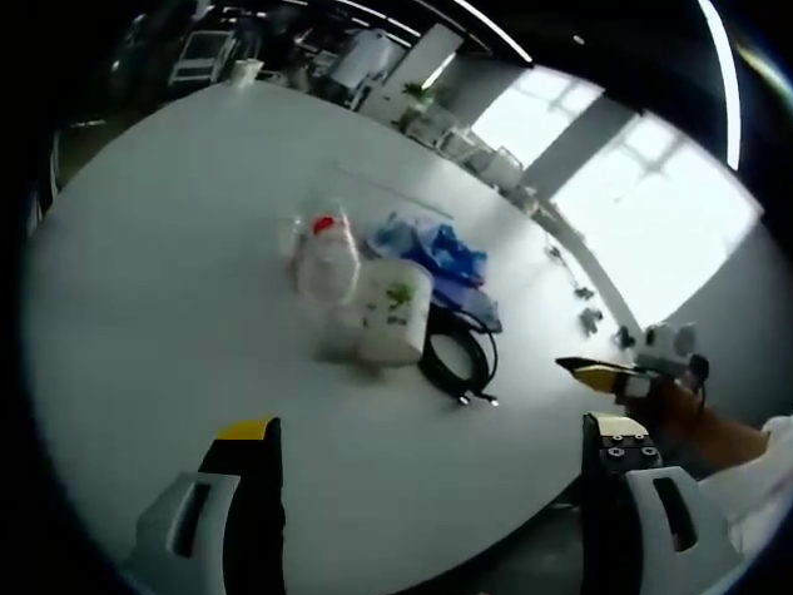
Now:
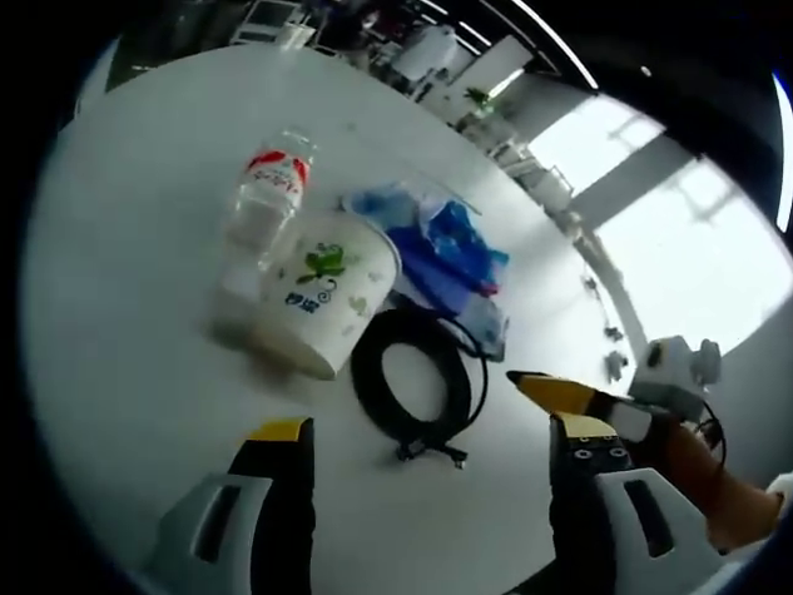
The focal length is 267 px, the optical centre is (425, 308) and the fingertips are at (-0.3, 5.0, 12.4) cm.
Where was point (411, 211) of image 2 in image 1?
[410, 235]
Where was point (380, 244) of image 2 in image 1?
[423, 275]
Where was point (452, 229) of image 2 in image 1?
[445, 245]
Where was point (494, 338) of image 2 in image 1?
[491, 317]
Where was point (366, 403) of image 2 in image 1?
[429, 376]
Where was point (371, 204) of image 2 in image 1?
[384, 238]
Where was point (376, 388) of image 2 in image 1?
[434, 365]
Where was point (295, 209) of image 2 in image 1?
[359, 261]
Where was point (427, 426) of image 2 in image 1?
[467, 382]
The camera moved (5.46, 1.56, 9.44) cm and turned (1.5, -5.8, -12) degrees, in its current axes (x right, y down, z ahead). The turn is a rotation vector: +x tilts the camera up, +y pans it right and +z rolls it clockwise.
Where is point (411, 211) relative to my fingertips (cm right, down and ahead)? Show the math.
Same point in image 1: (410, 235)
Lens distortion: small
With the camera's turn undone = (410, 235) rotated by (-1.5, 5.8, 12) degrees = (452, 244)
Shift in x = 452 - 411 = 41 px
Pixels from centre = 452 - 425 = 27 px
Depth = (focal length · move right - pixels from centre · move ahead) / shift = (267 · 5.46 - 27 · 9.44) / 41 = (1457.82 - 254.88) / 41 = 1202.94 / 41 = 29.3 cm
Right of the camera ≈ -1.6 cm
Down from the camera ≈ -11.2 cm
From the fingertips = (right, down, depth) - fingertips = (-1.6, -11.2, 29.3) - (-0.3, 5.0, 12.4) = (-1.3, -16.2, 16.9) cm
Between the fingers? no
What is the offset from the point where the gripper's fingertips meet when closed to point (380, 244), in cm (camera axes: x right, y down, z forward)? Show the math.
Same point in image 1: (423, 275)
Lens distortion: small
With the camera's turn undone = (423, 275) rotated by (-1.5, 5.8, 12) degrees = (456, 285)
Shift in x = 456 - 380 = 76 px
Pixels from centre = 456 - 425 = 31 px
Depth = (focal length · move right - pixels from centre · move ahead) / shift = (267 · 5.46 - 31 · 9.44) / 76 = (1457.82 - 292.64) / 76 = 1165.18 / 76 = 15.3 cm
Right of the camera = (x - centre x) · depth / focal length = (380 - 425) · 15.3 / 267 = -2.6 cm
Down from the camera = (y - centre y) · depth / focal length = (244 - 308) · 15.3 / 267 = -3.7 cm
From the fingertips = (right, down, depth) - fingertips = (-2.6, -3.7, 15.3) - (-0.3, 5.0, 12.4) = (-2.3, -8.7, 2.9) cm
Between the fingers? no
